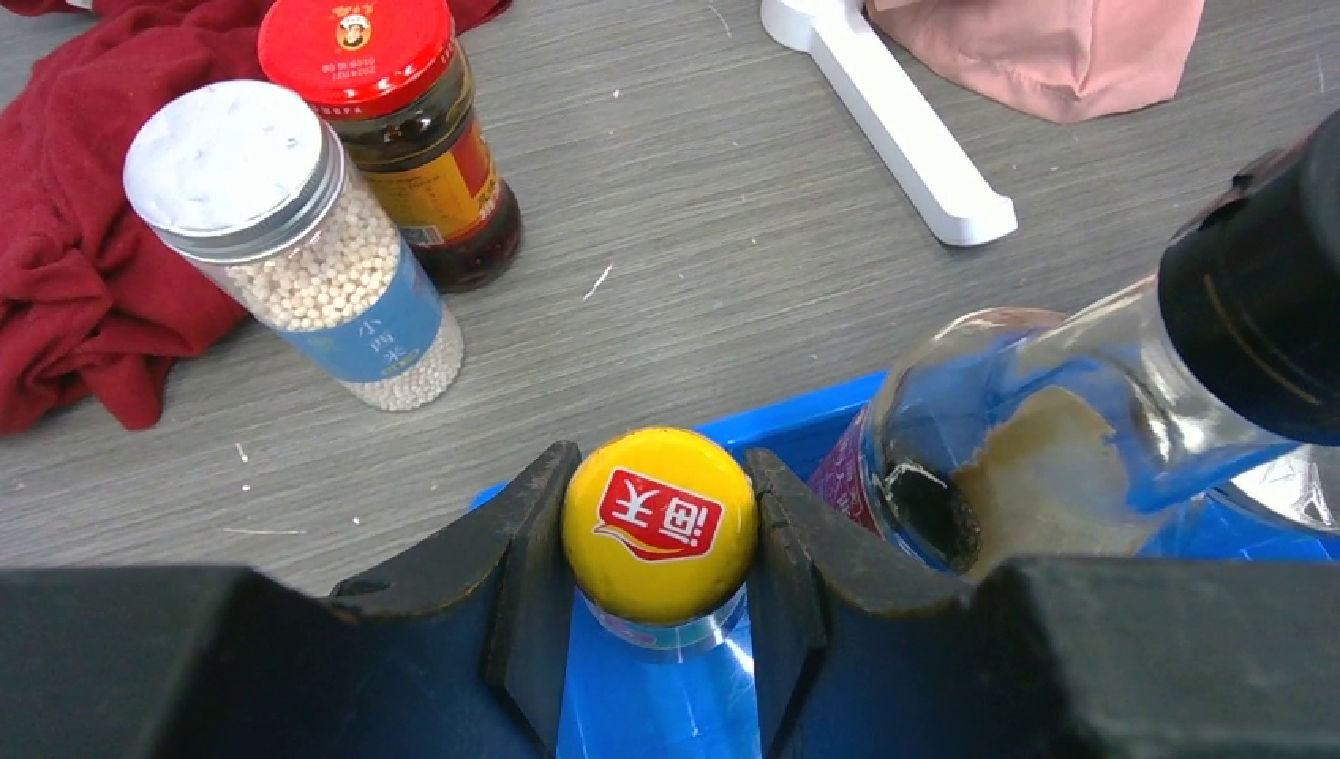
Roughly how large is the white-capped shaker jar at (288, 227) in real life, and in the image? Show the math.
Actual size ≈ 15.4 cm
Endpoints: (165, 104), (448, 387)
Size in pixels = √((448 − 165)² + (387 − 104)²) = 400 px
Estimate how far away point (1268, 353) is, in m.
0.068
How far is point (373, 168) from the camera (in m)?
0.253
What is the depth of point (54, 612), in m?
0.033
